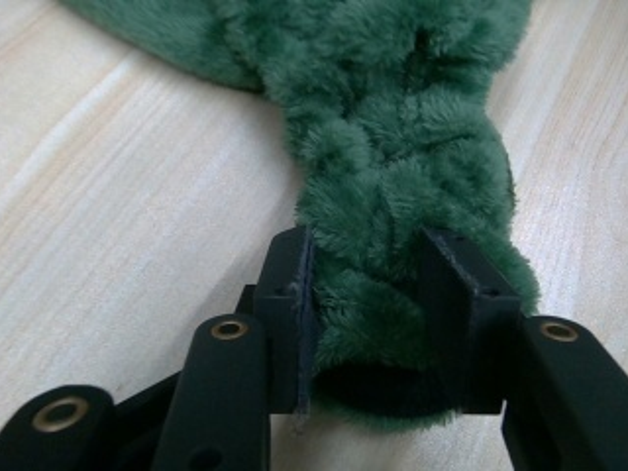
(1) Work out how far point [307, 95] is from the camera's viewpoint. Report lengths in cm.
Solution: 10.3 centimeters
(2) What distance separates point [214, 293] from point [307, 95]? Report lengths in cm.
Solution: 5.6 centimeters
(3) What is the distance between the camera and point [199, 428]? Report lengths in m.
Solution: 0.051 meters
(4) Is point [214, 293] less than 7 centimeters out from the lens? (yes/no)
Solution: no
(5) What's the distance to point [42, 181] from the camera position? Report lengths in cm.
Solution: 11.9 centimeters
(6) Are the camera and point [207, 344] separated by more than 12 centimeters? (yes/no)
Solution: no
